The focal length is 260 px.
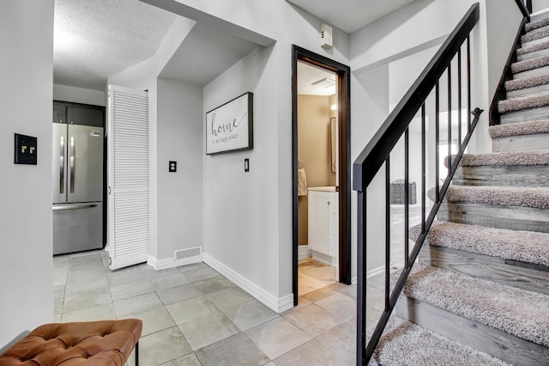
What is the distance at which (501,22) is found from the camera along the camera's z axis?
7.32ft

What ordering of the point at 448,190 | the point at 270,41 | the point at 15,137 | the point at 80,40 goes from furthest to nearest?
the point at 80,40, the point at 270,41, the point at 448,190, the point at 15,137

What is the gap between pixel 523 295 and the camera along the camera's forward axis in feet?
3.47

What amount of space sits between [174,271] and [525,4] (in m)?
5.11

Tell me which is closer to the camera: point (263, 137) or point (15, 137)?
point (15, 137)

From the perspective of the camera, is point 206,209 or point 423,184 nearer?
point 423,184

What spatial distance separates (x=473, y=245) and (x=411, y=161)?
839 centimetres

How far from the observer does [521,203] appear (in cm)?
131

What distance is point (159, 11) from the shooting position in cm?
252

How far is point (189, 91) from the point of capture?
3502 millimetres

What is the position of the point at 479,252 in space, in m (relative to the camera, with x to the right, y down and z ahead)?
(0.92, 0.31, 1.19)

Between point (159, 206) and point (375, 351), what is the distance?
9.50 ft

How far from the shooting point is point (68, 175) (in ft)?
12.8

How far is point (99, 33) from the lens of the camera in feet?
9.34

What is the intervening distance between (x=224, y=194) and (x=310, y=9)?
2012 millimetres

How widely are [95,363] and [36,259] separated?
1.91 ft

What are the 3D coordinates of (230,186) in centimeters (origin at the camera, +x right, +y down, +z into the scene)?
(-49, 3, 293)

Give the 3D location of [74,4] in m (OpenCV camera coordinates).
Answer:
(-1.81, -1.61, 2.39)

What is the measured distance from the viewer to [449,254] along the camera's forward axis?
1.30 m

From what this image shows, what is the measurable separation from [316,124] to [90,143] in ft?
11.4

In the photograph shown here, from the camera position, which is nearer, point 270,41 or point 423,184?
point 423,184

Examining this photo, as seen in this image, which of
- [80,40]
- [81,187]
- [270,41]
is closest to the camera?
[270,41]

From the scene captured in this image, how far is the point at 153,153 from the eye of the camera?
330 centimetres
